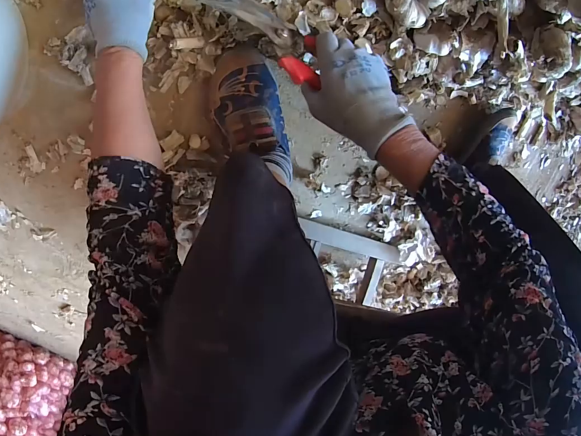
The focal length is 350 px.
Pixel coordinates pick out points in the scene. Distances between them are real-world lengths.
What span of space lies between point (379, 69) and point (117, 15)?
28.3 centimetres

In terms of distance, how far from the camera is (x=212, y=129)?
1.589 feet

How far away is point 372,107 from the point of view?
0.322 metres

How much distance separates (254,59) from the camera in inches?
15.47

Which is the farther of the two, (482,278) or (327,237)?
(327,237)

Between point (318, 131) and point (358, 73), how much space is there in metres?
0.184

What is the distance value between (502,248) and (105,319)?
1.115ft

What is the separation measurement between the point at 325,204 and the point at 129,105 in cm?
38.2

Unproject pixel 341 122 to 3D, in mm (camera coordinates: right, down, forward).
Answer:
(54, -93, 337)

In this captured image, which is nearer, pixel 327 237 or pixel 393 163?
pixel 393 163

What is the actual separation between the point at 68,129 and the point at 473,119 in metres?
0.661

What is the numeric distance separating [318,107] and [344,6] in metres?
0.146

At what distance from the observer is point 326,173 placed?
547mm

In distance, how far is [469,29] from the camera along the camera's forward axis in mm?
360

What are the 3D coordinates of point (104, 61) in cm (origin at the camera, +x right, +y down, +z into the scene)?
(-17.1, -15.1, 26.9)

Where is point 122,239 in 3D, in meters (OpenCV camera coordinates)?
(-0.142, 0.020, 0.270)

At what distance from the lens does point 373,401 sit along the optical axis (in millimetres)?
211

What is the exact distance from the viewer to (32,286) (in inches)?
28.02

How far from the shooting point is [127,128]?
0.281 m

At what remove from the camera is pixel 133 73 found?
0.281m
